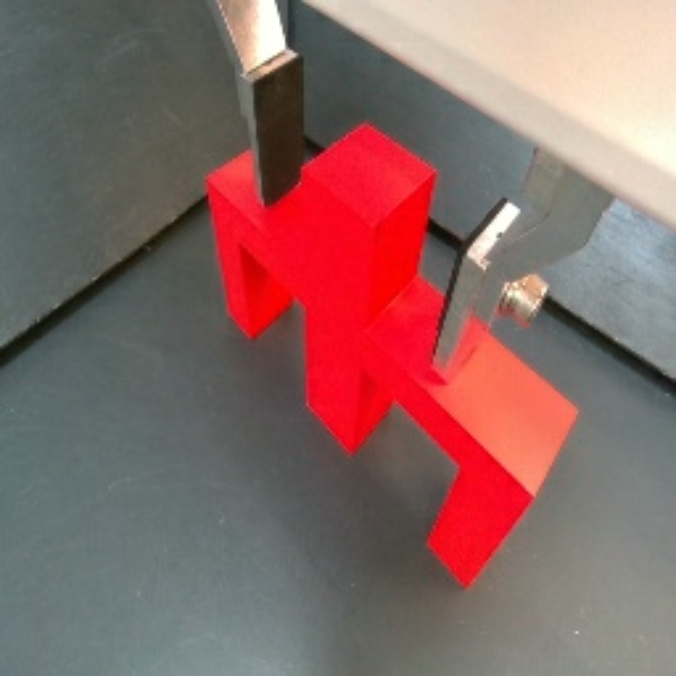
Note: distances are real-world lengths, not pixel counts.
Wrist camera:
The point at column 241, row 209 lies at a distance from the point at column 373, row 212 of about 0.072m.
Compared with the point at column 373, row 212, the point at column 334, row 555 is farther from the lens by 0.052m.
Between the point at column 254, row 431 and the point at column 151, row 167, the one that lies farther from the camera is the point at column 151, row 167.
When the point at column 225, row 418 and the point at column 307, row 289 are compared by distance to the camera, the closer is the point at column 307, row 289.
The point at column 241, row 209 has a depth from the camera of 0.170m.
